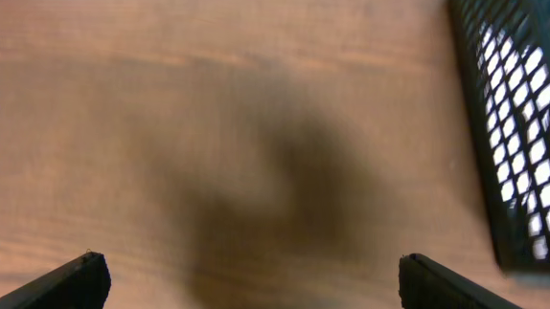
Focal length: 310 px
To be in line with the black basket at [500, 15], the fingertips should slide 16.3 cm right.
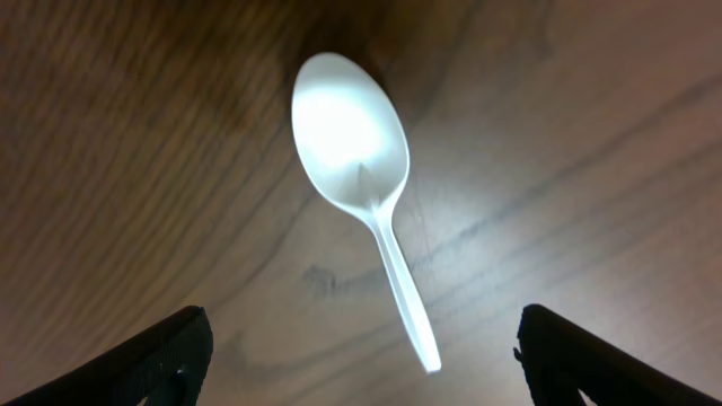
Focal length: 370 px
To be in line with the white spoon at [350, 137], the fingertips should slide 0.3 cm left.
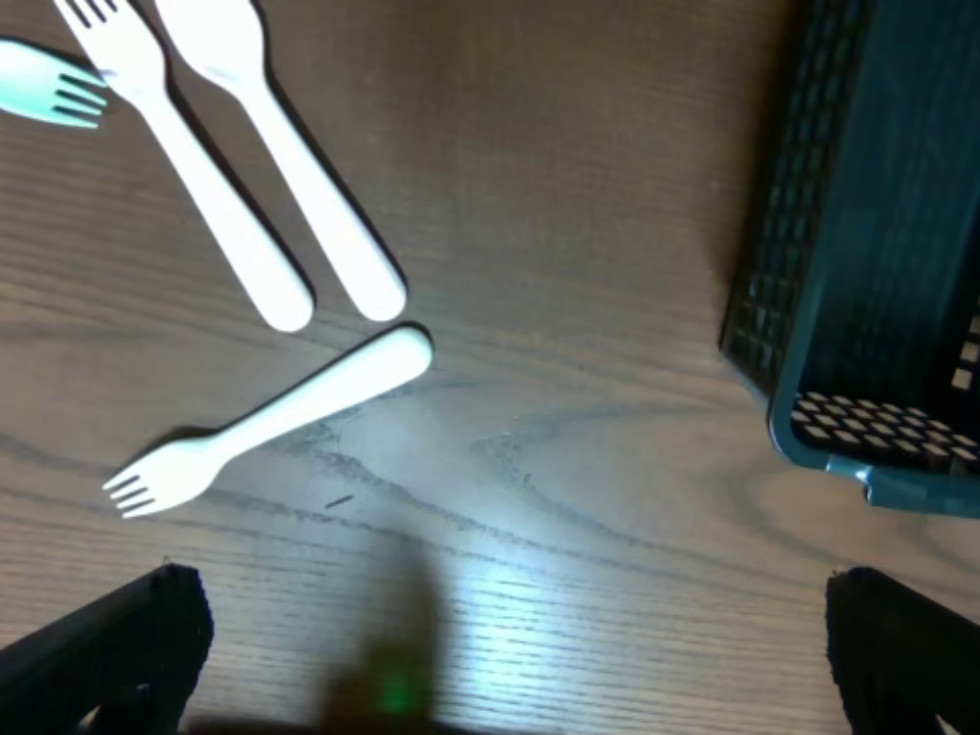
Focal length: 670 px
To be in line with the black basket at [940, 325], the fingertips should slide 20.0 cm right.
